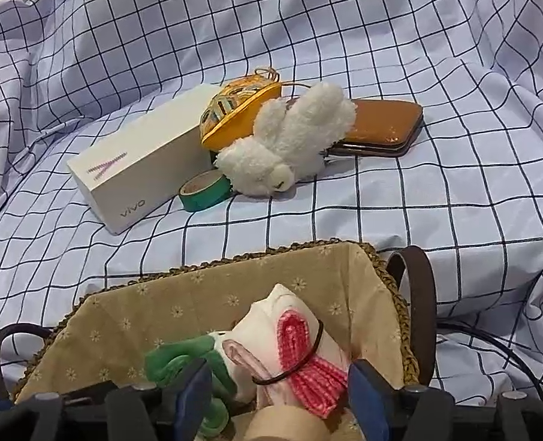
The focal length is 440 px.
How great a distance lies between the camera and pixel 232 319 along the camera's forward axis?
32.0 centimetres

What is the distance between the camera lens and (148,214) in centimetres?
40.5

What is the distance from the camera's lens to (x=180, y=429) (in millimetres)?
90

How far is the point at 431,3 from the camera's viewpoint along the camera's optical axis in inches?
19.27

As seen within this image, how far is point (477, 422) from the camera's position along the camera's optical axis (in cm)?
7.8

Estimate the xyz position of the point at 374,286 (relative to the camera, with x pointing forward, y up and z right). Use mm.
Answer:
(252, -38, 59)

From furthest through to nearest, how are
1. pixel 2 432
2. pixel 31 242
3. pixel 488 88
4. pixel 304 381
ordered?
pixel 31 242
pixel 488 88
pixel 304 381
pixel 2 432

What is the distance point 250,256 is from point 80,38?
448mm

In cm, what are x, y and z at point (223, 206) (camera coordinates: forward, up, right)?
(36.2, 1.2, -3.9)

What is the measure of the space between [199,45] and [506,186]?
0.467 metres

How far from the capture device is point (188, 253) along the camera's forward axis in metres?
0.340

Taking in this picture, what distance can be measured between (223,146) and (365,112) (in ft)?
0.464

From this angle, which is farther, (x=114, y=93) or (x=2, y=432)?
(x=114, y=93)

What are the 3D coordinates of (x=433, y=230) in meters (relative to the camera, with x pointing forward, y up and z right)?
(0.304, -0.006, 0.114)

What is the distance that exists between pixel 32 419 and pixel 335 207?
273mm

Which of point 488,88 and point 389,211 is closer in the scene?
point 389,211

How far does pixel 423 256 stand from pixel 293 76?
403 mm

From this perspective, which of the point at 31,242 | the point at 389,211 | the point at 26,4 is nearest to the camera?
the point at 389,211

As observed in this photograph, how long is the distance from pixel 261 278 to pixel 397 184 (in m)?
0.124

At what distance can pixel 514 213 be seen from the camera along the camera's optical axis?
0.957ft

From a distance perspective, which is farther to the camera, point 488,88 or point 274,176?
point 488,88

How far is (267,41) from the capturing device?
58.5cm

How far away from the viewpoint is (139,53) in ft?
1.953
